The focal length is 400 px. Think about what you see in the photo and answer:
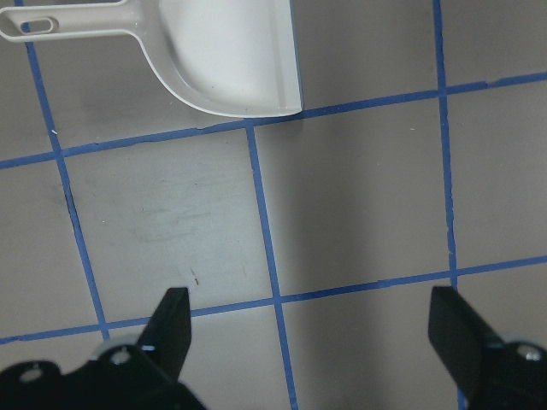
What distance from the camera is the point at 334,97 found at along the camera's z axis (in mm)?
496

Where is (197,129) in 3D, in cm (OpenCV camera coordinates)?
(-10.1, -9.4, 49.8)

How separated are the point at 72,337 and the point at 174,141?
0.29 meters

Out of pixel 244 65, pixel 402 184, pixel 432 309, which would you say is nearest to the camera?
pixel 432 309

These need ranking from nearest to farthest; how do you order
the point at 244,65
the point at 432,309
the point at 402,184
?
the point at 432,309 < the point at 244,65 < the point at 402,184

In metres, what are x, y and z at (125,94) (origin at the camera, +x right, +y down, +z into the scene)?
(-0.190, -0.137, 0.493)

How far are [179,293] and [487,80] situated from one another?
507 mm

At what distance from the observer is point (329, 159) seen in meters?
0.50

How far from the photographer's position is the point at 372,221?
0.51 meters

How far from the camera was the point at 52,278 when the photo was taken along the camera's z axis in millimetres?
514

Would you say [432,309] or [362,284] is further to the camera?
[362,284]

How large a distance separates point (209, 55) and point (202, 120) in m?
0.08

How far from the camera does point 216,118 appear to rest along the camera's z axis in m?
0.50

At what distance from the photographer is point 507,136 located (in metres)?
0.51

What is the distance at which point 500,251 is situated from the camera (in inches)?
20.43

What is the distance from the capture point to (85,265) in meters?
0.51

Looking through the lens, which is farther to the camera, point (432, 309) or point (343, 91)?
point (343, 91)

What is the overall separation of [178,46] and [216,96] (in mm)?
74

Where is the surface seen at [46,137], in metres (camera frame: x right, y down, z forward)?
(-0.291, -0.083, 0.497)

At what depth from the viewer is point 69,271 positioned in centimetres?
51.3

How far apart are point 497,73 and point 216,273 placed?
439 millimetres

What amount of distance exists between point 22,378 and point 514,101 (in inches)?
22.55
